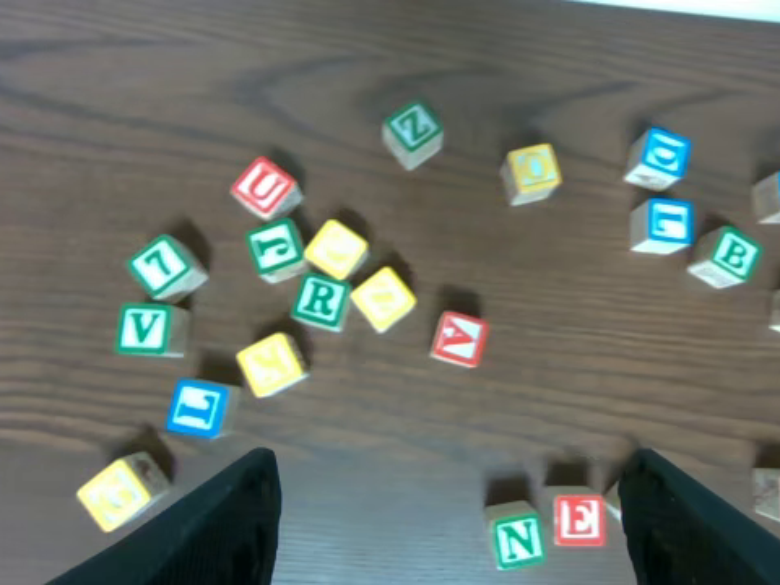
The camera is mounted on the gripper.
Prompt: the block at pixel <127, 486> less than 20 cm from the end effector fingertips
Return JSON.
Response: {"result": false}

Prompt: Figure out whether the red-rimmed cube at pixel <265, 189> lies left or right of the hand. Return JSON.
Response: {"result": "left"}

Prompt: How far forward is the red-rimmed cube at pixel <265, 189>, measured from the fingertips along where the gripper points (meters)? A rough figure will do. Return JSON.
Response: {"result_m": 0.26}

